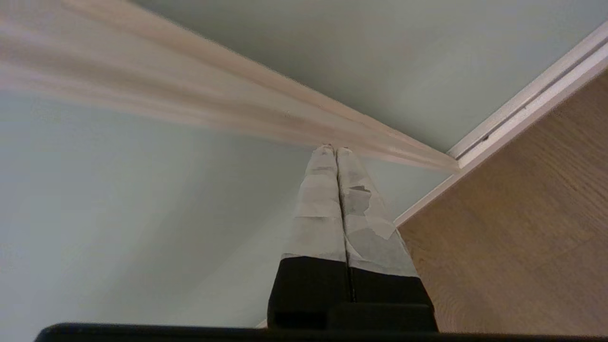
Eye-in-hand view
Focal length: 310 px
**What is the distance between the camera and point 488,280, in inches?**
The depth is 26 in.

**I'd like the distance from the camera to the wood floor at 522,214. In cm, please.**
Looks like 65 cm.

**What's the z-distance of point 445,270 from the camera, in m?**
Close to 0.72 m.

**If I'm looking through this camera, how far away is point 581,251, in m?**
It's roughly 0.60 m from the lens.

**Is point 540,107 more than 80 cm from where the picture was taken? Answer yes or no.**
no

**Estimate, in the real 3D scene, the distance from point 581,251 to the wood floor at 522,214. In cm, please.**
It comes to 12 cm.

